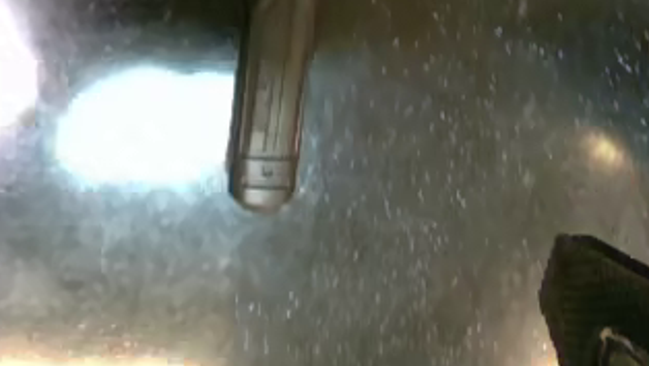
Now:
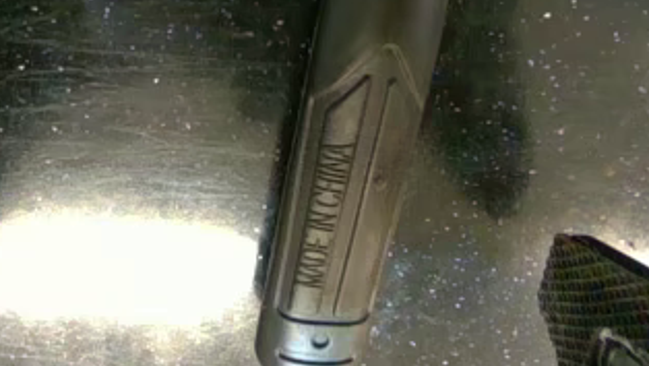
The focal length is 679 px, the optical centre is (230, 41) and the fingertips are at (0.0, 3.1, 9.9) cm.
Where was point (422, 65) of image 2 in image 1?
out of view
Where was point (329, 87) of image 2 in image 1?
[261, 5]
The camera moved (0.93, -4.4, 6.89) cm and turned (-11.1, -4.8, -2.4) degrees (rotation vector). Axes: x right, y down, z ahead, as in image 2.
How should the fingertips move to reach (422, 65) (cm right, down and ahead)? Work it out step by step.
Same point in image 1: out of view, so can't triangulate
Depth ≈ 8.5 cm
Right of the camera = (x - centre x) · depth / focal length = (422 - 230) · 8.5 / 679 = 2.4 cm
Down from the camera = (y - centre y) · depth / focal length = (65 - 41) · 8.5 / 679 = 0.3 cm
From the fingertips = (right, down, depth) - fingertips = (2.4, 0.3, 8.5) - (0.0, 3.1, 9.9) = (2.4, -2.8, -1.4) cm
Between the fingers? no
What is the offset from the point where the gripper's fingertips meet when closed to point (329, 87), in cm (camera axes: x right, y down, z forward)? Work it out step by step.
Same point in image 1: (261, 5)
Lens distortion: small
Without the rotation = (261, 5) rotated by (11.1, 4.8, 2.4) degrees = (325, -128)
Disparity in y = -128 - 87 = -215 px
Pixels from centre = -128 - 41 = -169 px
Depth = (focal length · move down - pixels from centre · move ahead) / disparity = (679 · (-4.4) - (-169) · 6.89) / (-215) = (-2987.6 - (-1164.41)) / (-215) = -1823.19 / (-215) = 8.5 cm
Right of the camera = (x - centre x) · depth / focal length = (329 - 230) · 8.5 / 679 = 1.2 cm
Down from the camera = (y - centre y) · depth / focal length = (87 - 41) · 8.5 / 679 = 0.6 cm
From the fingertips = (right, down, depth) - fingertips = (1.2, 0.6, 8.5) - (0.0, 3.1, 9.9) = (1.2, -2.5, -1.4) cm
Between the fingers? no
